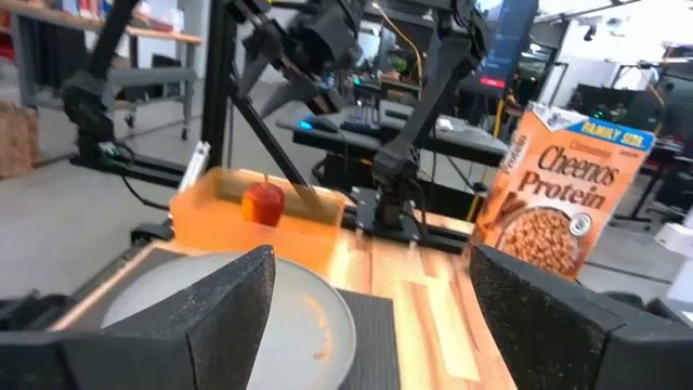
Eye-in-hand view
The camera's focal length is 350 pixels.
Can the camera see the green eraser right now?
No.
Find an orange tray and give the pixel. If it isn't there, say 'unknown'.
(206, 221)
